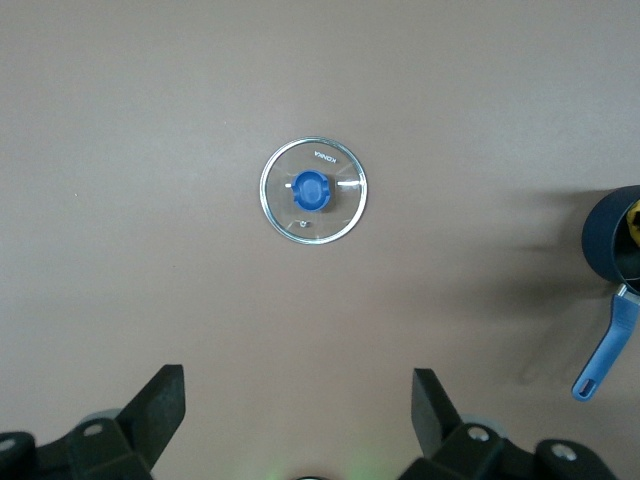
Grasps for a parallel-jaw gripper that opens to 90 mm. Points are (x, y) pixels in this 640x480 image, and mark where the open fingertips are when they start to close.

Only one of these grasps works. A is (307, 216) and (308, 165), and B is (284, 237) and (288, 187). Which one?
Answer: A

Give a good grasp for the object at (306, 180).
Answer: [[311, 164], [313, 216]]

